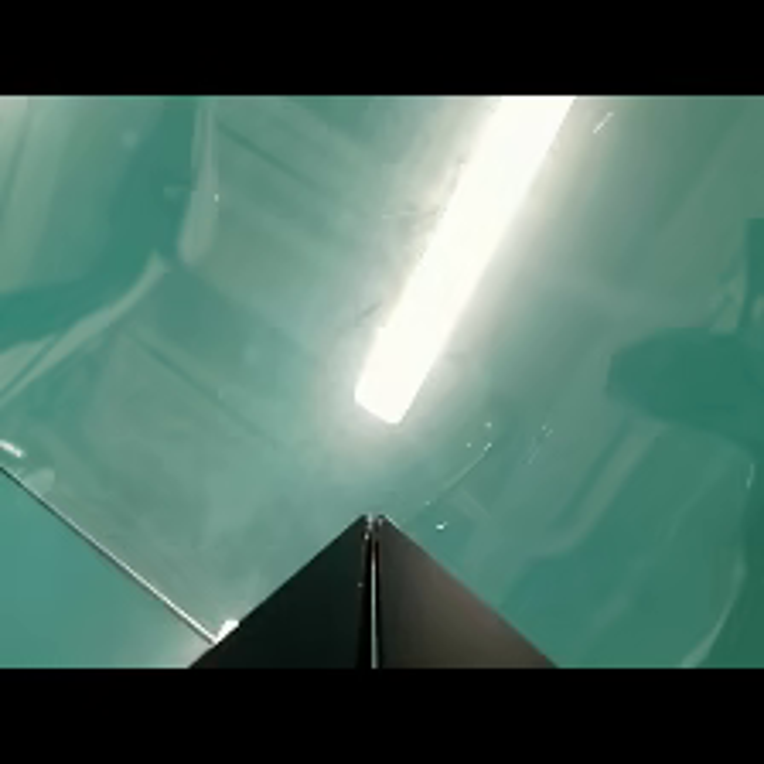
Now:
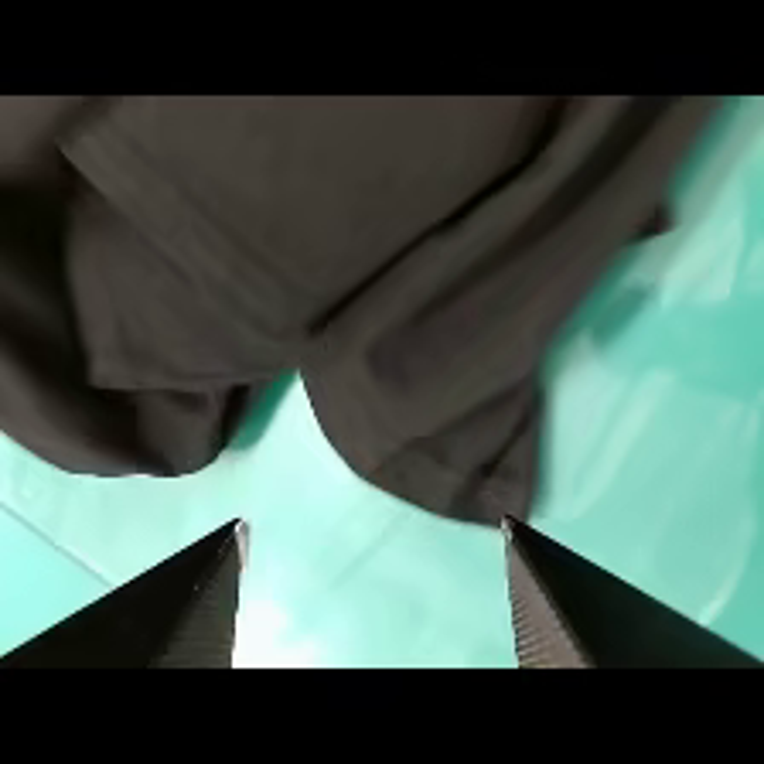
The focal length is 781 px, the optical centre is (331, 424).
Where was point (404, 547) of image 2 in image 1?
hidden
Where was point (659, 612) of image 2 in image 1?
on the gripper
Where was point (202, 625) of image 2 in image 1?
on the gripper
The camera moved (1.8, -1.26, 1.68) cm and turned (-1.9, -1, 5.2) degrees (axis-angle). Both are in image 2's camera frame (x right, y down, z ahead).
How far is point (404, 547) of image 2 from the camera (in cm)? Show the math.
In image 1: hidden, so can't triangulate
Estimated depth: about 34.9 cm
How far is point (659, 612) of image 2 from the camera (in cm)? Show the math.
In image 1: it moves with the camera, so can't triangulate
Estimated depth: about 11.8 cm
